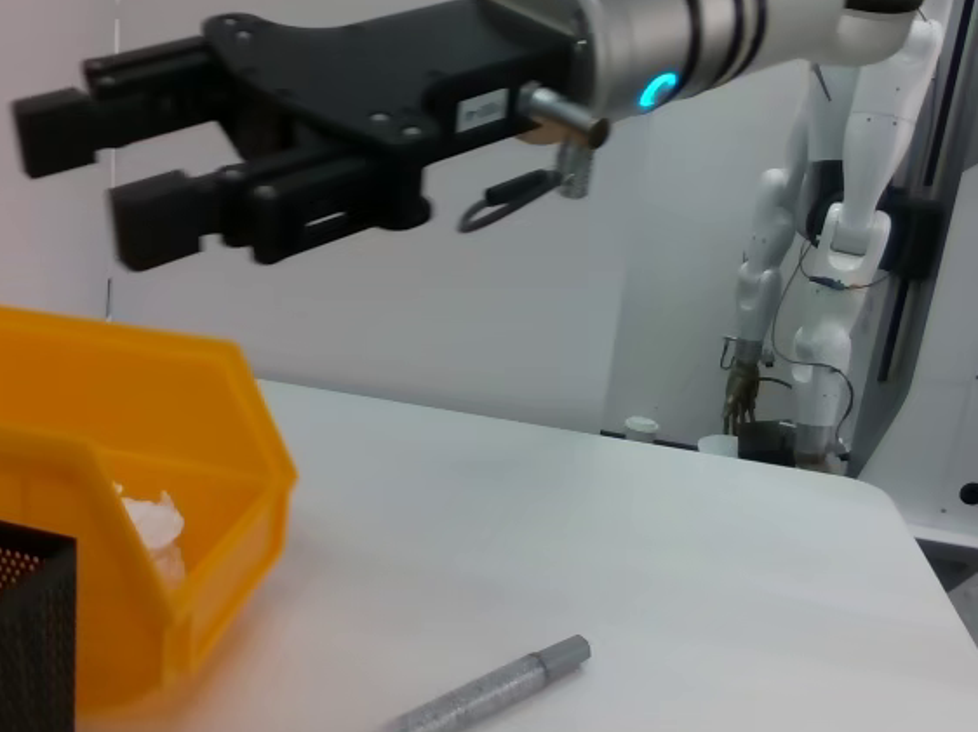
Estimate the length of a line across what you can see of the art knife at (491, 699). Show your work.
Actual span ≈ 1.6 cm
Endpoints: (480, 677), (498, 714)
Span in the image = sqrt((498 - 480)^2 + (714 - 677)^2) = 41 px
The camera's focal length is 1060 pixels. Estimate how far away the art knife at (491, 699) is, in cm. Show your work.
Distance from the camera = focal length * actual span / span in the image = 1060 * 1.6 / 41 = 41.4 cm
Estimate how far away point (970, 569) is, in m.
1.932
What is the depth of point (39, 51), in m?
0.707
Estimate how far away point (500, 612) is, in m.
0.517
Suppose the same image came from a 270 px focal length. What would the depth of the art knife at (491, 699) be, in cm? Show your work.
Distance from the camera = focal length * actual span / span in the image = 270 * 1.6 / 41 = 10.5 cm
